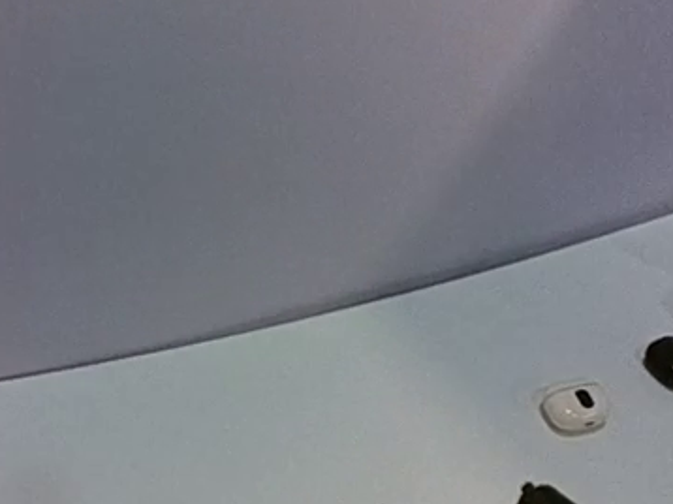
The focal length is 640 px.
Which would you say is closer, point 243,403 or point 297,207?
point 243,403

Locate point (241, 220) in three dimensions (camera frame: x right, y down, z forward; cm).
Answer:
(-7.4, -2.4, 49.7)

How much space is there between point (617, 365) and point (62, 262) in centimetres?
47.6

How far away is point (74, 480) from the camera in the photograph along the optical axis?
0.399m

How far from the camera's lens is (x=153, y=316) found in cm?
50.6

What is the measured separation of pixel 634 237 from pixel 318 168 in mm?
448

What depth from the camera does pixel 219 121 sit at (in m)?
0.445

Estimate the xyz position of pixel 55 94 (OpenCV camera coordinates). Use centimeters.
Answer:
(-18.1, -10.2, 37.9)

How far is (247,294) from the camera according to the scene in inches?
21.19

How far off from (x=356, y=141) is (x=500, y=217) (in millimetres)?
207

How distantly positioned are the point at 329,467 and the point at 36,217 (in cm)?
27.2

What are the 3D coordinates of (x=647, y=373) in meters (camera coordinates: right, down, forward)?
(0.283, 0.112, 0.532)

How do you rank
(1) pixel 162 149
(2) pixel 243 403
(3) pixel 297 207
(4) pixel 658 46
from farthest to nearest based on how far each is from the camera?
(4) pixel 658 46
(3) pixel 297 207
(2) pixel 243 403
(1) pixel 162 149

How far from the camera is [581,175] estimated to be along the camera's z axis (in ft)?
2.212

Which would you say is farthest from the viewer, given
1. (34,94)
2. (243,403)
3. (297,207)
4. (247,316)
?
(247,316)

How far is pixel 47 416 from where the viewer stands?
1.455ft

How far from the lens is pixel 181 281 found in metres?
0.501

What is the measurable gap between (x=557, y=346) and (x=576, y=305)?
71mm

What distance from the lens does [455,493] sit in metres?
0.422

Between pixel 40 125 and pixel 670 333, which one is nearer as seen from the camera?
pixel 40 125

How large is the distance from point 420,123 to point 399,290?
0.566 feet

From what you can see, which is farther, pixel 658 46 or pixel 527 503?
pixel 658 46

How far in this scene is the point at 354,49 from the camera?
46.6 cm
